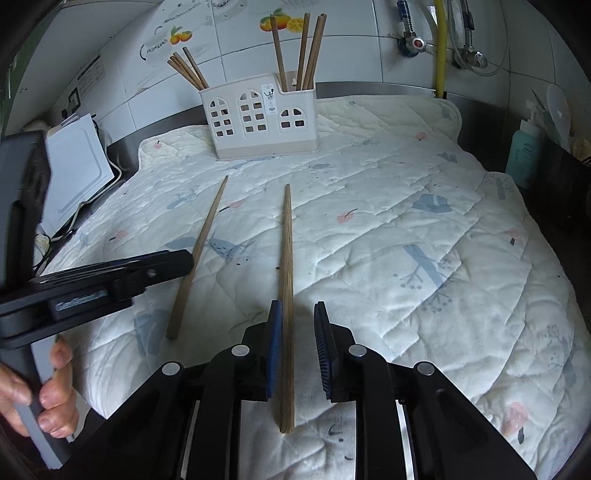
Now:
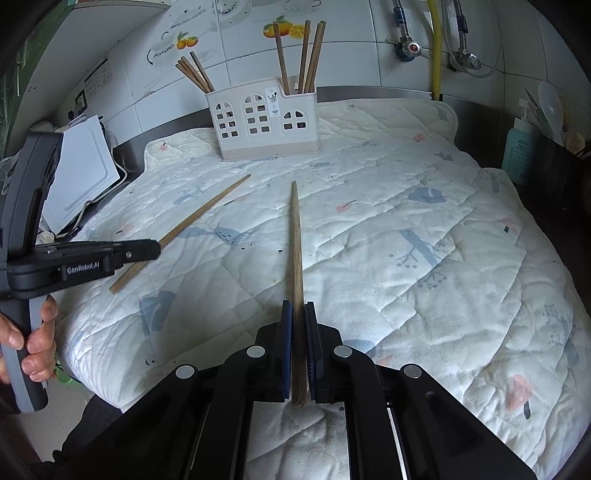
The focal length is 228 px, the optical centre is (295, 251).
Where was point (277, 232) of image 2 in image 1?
[274, 245]
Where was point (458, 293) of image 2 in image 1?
[463, 318]
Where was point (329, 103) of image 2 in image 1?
[329, 100]
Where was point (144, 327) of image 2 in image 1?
[140, 348]
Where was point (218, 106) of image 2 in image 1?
[212, 103]
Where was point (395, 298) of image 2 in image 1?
[398, 322]
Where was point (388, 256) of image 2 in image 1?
[392, 275]
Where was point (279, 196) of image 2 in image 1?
[277, 203]
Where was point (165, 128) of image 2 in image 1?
[160, 125]
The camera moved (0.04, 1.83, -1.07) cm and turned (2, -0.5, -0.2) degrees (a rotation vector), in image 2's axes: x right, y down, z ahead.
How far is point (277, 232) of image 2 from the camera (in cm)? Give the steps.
Match in image 1: (274, 245)
Lens distortion: small
With the camera's turn undone = (274, 245) rotated by (-2, 0.5, 0.2) degrees = (276, 253)
Shift in y = 253 - 232 = 21 px
Pixels from centre = 253 - 251 = 2 px
Depth = (focal length * move down - pixels from centre * move ahead) / shift = (228 * 1.83 - 2 * (-1.07)) / 21 = (417.24 - (-2.14)) / 21 = 419.38 / 21 = 20.0 cm
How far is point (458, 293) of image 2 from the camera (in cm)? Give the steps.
Match in image 1: (463, 318)
Lens distortion: too large to triangulate
Estimated depth: about 11.9 cm
